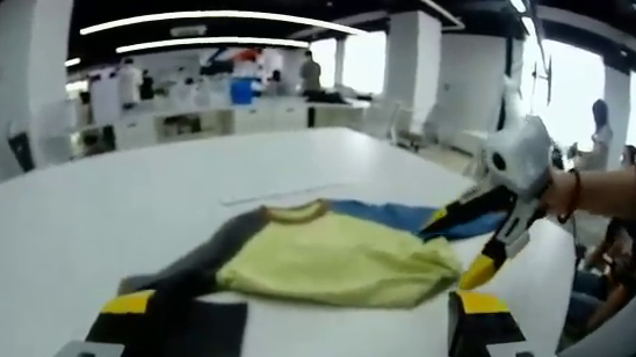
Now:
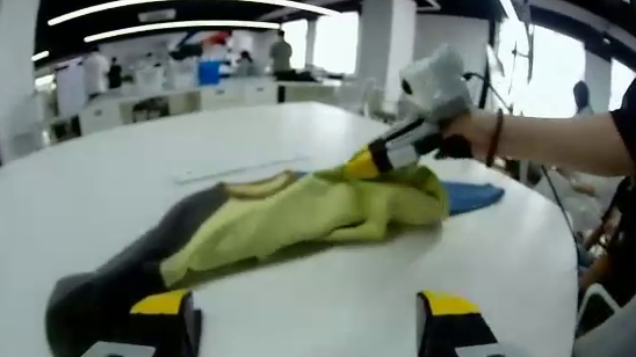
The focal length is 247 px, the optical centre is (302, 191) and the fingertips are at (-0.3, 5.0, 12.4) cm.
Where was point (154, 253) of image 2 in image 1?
[210, 264]
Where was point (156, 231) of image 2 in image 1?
[208, 246]
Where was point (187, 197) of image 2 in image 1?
[233, 218]
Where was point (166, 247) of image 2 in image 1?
[219, 260]
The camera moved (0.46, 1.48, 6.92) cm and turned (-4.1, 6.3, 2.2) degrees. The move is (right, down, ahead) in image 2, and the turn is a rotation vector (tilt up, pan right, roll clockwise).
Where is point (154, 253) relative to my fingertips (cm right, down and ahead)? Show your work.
Match in image 1: (210, 264)
Lens distortion: too large to triangulate
Estimated depth ≈ 21.2 cm
Right of the camera ≈ -14.9 cm
Down from the camera ≈ 6.3 cm
From the fingertips = (right, down, depth) - fingertips = (-14.9, 6.3, 21.2) - (-0.3, 5.0, 12.4) = (-14.6, 1.3, 8.8) cm
Would closing now pinch that exact spot? no
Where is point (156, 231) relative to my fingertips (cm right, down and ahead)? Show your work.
Match in image 1: (208, 246)
Lens distortion: too large to triangulate
Estimated depth ≈ 25.0 cm
Right of the camera ≈ -17.1 cm
Down from the camera ≈ 4.7 cm
From the fingertips = (right, down, depth) - fingertips = (-17.1, 4.7, 25.0) - (-0.3, 5.0, 12.4) = (-16.8, -0.3, 12.6) cm
Would closing now pinch that exact spot? no
